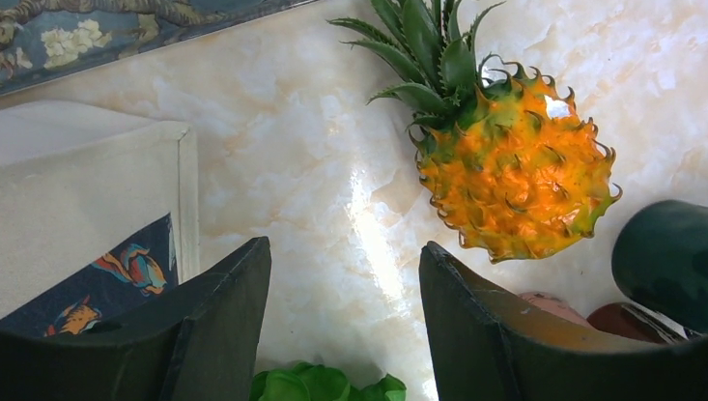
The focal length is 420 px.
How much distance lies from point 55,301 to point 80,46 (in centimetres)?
18.5

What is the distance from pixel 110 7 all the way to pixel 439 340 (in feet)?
0.92

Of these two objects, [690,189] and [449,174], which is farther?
[690,189]

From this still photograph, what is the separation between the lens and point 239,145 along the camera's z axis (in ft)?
0.95

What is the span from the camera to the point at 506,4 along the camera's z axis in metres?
0.29

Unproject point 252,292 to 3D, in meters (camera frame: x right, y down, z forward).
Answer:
(-0.030, 0.027, 0.122)

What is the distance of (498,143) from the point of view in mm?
217

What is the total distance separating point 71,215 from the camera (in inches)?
6.95

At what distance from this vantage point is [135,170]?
22.6 cm

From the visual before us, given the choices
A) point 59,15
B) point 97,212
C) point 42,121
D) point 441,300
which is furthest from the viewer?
point 59,15

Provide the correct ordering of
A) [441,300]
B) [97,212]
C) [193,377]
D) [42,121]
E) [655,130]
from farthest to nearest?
[655,130]
[42,121]
[97,212]
[441,300]
[193,377]

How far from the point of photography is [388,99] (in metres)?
0.29

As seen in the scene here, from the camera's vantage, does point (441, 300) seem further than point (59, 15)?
No

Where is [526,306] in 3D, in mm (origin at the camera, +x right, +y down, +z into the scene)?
(37, 23, 91)

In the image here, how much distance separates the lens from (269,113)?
28.7 centimetres

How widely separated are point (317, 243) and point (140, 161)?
0.13 metres

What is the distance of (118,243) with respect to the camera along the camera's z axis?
202mm

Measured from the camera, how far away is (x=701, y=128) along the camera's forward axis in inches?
12.80

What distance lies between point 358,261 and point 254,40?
17.3cm

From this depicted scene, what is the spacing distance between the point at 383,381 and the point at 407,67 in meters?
0.23

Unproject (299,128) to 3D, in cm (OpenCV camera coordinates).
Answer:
(-3.8, -5.0, 29.2)

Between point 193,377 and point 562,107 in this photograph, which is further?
point 562,107

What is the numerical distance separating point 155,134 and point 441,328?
20.7 centimetres
